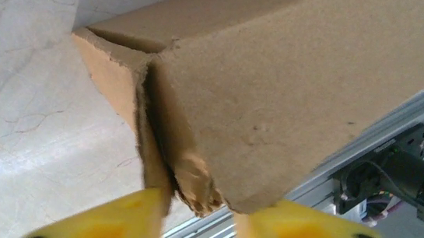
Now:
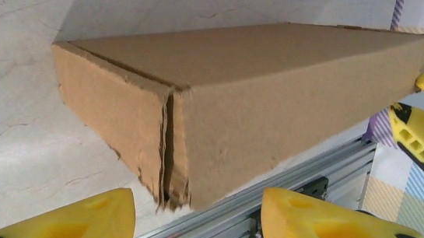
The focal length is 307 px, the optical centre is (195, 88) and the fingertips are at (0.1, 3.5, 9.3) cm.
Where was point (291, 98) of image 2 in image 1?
[358, 28]
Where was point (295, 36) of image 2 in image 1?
out of view
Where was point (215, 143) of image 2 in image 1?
[243, 117]
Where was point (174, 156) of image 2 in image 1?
[178, 148]
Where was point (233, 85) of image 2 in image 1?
[245, 25]
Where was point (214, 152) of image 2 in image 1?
[244, 131]
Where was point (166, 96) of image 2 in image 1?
[142, 66]
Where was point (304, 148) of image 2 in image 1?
[400, 98]
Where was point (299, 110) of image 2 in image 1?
[374, 46]
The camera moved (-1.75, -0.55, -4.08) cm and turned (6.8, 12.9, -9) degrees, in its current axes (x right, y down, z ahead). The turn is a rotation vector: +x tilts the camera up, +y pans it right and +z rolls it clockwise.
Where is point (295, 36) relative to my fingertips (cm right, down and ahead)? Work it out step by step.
In image 1: out of view, so can't triangulate
Depth by eye ≈ 25.4 cm
Right of the camera = (x - centre x) * depth / focal length = (295 - 195) * 25.4 / 307 = 8.3 cm
Down from the camera = (y - centre y) * depth / focal length = (36 - 88) * 25.4 / 307 = -4.3 cm
From the fingertips = (right, down, depth) - fingertips = (8.3, -4.3, 25.4) - (0.1, 3.5, 9.3) = (8.2, -7.8, 16.1) cm
Between the fingers? no
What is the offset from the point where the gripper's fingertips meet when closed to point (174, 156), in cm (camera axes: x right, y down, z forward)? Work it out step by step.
In image 1: (178, 148)
Lens distortion: small
Corrected for the turn = (178, 148) rotated by (-6.8, -12.9, 9) degrees = (92, 181)
Shift in x = 92 - 174 = -82 px
Pixels from centre = 92 - 195 = -103 px
Depth = (focal length * move right - pixels from centre * move ahead) / shift = (307 * (-1.75) - (-103) * (-4.08)) / (-82) = (-537.25 - 420.24) / (-82) = -957.49 / (-82) = 11.7 cm
Right of the camera = (x - centre x) * depth / focal length = (174 - 195) * 11.7 / 307 = -0.8 cm
Down from the camera = (y - centre y) * depth / focal length = (156 - 88) * 11.7 / 307 = 2.6 cm
From the fingertips = (right, down, depth) - fingertips = (-0.8, 2.6, 11.7) - (0.1, 3.5, 9.3) = (-0.9, -0.9, 2.4) cm
Between the fingers? no
